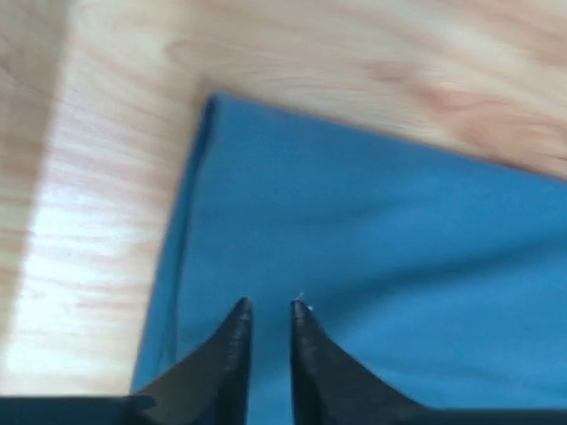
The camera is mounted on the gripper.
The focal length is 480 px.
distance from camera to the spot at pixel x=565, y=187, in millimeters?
The spot at pixel x=565, y=187 sits about 246 mm away.

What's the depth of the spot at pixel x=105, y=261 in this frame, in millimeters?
Its depth is about 200 mm.

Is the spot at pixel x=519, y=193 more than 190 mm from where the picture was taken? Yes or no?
Yes

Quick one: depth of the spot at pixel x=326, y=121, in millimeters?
Maybe 206 mm.

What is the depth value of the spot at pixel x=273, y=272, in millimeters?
About 217 mm.

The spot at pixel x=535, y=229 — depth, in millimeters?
The spot at pixel x=535, y=229 sits about 248 mm away.

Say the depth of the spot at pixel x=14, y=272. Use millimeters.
I'd estimate 192 mm.

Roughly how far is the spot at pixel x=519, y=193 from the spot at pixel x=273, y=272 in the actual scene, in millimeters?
Approximately 128 mm.

